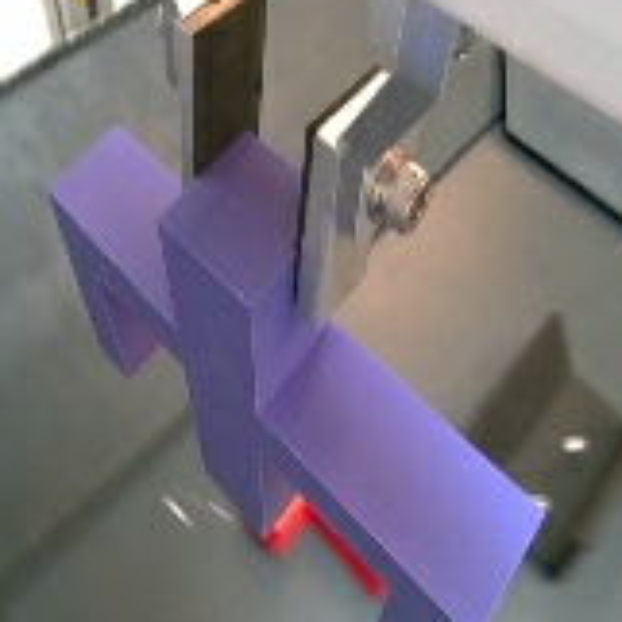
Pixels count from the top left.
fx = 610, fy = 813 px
nearer of the spot at pixel (137,148) and the spot at pixel (565,357)	spot at pixel (137,148)
the spot at pixel (283,121) distance to camera (inches)	19.3
the spot at pixel (535,620) distance from viewpoint (inches)	15.6
the spot at pixel (90,137) depth value (inches)	15.5
